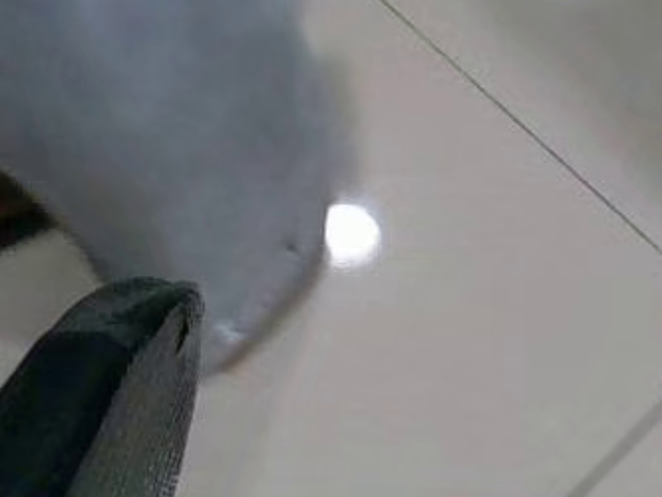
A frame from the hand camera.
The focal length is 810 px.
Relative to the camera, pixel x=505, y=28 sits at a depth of 34.4 in.
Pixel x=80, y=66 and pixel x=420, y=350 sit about 15.2 in from each other.
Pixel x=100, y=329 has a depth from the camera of 3.1 in.
